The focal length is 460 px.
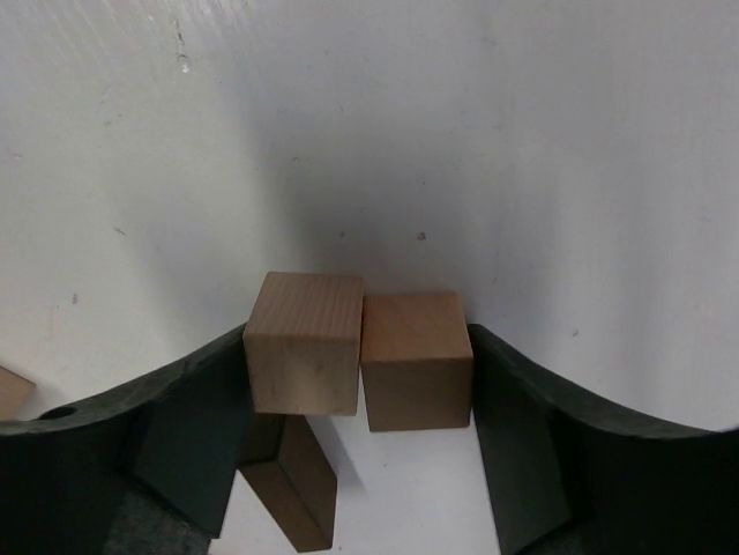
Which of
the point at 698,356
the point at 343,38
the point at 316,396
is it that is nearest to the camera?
the point at 343,38

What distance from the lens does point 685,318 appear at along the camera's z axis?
0.146m

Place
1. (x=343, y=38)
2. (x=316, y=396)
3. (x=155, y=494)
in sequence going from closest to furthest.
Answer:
(x=155, y=494), (x=343, y=38), (x=316, y=396)

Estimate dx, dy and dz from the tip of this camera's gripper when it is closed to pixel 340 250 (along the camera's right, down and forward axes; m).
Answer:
(-0.006, -0.026, -0.016)

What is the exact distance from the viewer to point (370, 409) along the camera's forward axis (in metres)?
0.130

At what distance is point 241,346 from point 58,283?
6.5 cm

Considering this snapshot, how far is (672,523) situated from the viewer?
4.9cm

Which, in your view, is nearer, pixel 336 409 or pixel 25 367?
pixel 336 409

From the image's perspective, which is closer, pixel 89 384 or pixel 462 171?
pixel 462 171

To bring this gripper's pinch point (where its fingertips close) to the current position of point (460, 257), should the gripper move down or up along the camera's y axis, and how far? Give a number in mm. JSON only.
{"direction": "up", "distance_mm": 24}

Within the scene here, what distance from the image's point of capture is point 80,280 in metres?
0.140

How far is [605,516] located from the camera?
6.1 centimetres

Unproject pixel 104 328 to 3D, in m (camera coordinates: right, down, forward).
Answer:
(-0.092, 0.018, 0.151)

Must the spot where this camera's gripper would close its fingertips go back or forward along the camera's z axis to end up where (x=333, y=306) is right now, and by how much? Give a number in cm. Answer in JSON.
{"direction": "back", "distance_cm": 2.3}

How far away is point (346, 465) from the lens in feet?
0.631

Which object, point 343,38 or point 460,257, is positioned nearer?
point 343,38

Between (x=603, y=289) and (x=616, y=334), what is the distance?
2.1cm

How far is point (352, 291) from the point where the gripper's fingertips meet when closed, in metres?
0.022

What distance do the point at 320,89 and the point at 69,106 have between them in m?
0.063

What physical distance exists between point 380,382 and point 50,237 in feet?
0.346

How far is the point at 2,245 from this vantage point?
0.439 feet

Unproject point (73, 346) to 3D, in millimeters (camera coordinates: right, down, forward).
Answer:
(-106, 25, 156)

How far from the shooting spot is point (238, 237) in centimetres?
13.1

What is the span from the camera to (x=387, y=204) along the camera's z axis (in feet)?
0.411

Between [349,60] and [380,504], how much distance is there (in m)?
0.187

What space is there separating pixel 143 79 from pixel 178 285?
6.0cm

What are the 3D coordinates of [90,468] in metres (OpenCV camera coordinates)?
(-0.041, 0.027, 0.064)
